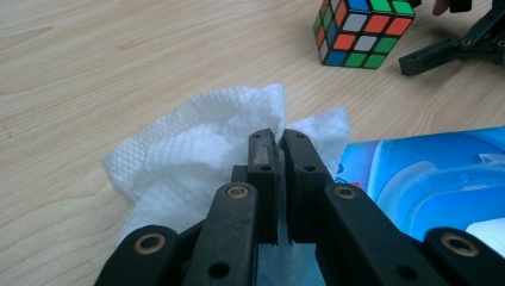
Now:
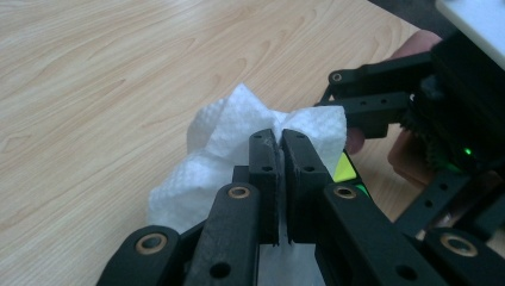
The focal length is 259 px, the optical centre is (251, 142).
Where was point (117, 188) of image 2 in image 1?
[204, 40]
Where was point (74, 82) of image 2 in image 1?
out of view
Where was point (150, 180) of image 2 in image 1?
[231, 40]
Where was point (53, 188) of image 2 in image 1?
[156, 31]
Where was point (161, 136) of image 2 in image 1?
[242, 13]
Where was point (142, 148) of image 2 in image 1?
[226, 18]
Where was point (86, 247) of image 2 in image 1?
[179, 71]
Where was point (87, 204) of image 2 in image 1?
[181, 45]
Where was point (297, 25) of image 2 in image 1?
out of view
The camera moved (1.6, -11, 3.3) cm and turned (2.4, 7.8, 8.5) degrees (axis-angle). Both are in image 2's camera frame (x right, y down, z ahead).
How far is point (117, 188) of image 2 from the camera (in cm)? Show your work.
Match in image 1: (204, 40)
Lens distortion: small
Corrected for the turn = (204, 40) rotated by (-2.4, -7.8, -8.5) degrees = (153, 59)
Parallax in y = 59 - 188 = -129 px
Pixels from centre = 59 - 142 = -83 px
Depth = (focal length * move down - pixels from centre * move ahead) / parallax = (259 * (-11) - (-83) * 3.3) / (-129) = (-2849 - (-273.9)) / (-129) = -2575.1 / (-129) = 20.0 cm
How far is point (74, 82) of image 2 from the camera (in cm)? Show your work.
Match in image 1: out of view, so can't triangulate
Depth: about 24.4 cm
